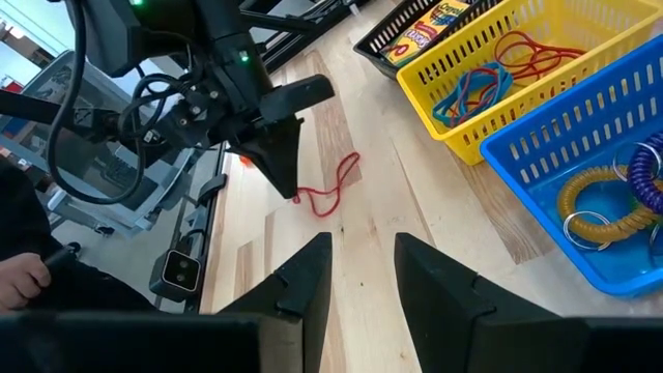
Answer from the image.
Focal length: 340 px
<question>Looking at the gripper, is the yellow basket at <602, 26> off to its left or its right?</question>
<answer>Right.</answer>
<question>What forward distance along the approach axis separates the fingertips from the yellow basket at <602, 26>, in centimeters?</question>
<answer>~18.0 cm.</answer>
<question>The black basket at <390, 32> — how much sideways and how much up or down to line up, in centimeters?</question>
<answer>Right: 5.8 cm and up: 9.0 cm.</answer>
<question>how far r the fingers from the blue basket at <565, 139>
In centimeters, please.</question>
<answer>~18.8 cm.</answer>
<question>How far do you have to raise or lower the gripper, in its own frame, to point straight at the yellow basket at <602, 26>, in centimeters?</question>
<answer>Up: 8.1 cm.</answer>
